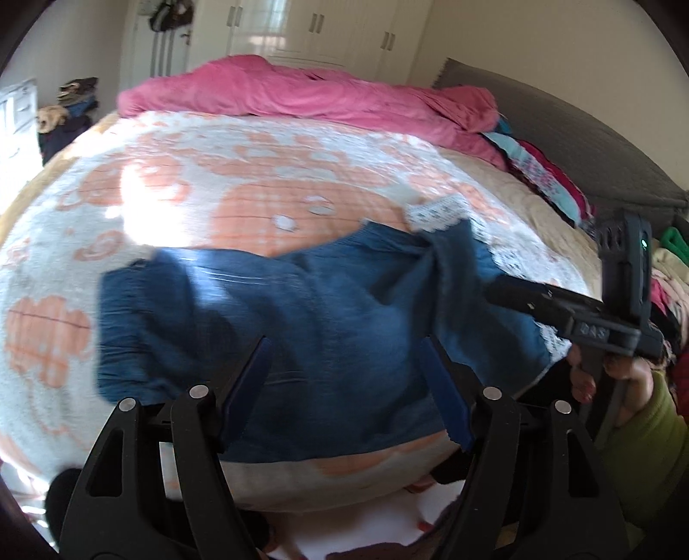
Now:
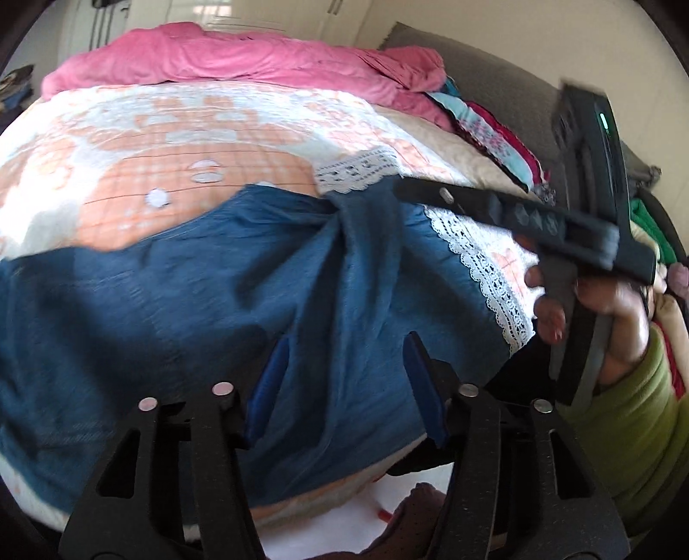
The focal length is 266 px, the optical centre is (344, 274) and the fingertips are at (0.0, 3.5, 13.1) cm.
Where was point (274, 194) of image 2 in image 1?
[384, 230]
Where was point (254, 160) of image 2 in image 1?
[355, 199]
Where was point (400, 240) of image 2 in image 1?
[473, 269]
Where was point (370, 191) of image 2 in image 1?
[450, 232]
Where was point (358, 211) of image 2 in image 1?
[446, 247]
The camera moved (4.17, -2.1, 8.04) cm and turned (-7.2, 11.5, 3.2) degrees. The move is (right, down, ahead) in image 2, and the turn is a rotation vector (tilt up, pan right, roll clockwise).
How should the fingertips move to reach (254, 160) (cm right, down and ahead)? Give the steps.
Match in image 1: (355, 199)
Lens distortion: too large to triangulate
Depth ~ 29.1 cm
Right of the camera ~ -11.0 cm
Down from the camera ~ -14.0 cm
Offset = (right, down, depth) - fingertips = (-11.0, -14.0, 29.1) - (0.0, 3.5, 13.1) = (-11.0, -17.5, 16.0) cm
If I closed now, would that point be between the fingertips? no
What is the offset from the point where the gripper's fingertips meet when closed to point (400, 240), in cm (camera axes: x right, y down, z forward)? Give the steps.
Match in image 1: (473, 269)
Lens distortion: too large to triangulate
Depth ~ 21.7 cm
Right of the camera ~ 4.7 cm
Down from the camera ~ -2.9 cm
Offset = (right, down, depth) - fingertips = (4.7, -2.9, 21.7) - (0.0, 3.5, 13.1) = (4.7, -6.4, 8.6) cm
If I closed now, would that point be between the fingertips? no
